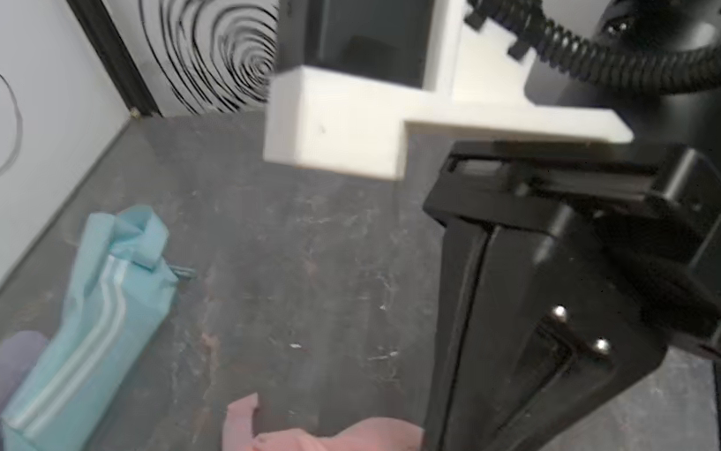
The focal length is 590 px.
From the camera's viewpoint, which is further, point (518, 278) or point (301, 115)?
point (518, 278)

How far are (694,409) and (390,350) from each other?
0.222 m

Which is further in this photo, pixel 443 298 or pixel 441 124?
pixel 443 298

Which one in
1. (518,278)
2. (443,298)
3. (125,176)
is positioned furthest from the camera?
(125,176)

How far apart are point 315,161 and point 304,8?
0.098 feet

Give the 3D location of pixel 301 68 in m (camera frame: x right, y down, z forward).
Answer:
(-0.013, -0.031, 0.133)

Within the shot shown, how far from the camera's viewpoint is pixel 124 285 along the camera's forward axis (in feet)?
1.802

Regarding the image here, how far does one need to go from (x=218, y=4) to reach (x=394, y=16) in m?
0.715

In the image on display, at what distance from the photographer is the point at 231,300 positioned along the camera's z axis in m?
0.565

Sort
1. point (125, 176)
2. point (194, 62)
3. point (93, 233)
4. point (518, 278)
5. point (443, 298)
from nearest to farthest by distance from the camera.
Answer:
point (518, 278), point (443, 298), point (93, 233), point (125, 176), point (194, 62)

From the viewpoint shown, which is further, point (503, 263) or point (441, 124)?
point (503, 263)

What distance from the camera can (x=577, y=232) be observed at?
15.9 cm

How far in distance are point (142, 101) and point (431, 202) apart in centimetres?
80.1

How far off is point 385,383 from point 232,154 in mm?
391

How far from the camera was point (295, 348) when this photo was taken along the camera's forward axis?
0.506 metres

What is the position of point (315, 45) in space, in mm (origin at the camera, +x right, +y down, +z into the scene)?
(-9, -35, 132)

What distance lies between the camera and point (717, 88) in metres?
0.168

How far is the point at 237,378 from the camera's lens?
19.61 inches

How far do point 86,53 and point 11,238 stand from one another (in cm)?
26.7

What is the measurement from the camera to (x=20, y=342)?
55.0 centimetres

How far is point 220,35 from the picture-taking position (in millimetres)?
822

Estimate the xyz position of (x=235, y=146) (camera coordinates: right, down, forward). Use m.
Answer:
(-0.154, -0.085, 0.753)

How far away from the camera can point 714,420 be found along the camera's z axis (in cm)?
37.3
